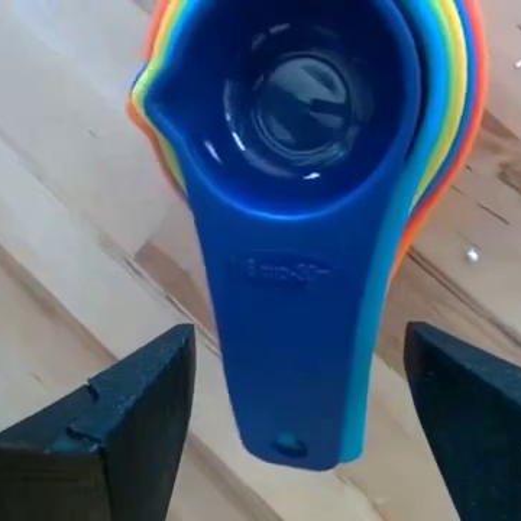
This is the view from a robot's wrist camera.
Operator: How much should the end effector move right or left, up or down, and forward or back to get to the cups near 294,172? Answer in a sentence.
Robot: 0.1 inches to the left, 1.4 inches up and 0.6 inches forward to get there.
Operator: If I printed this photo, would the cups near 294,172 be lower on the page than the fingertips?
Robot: No.
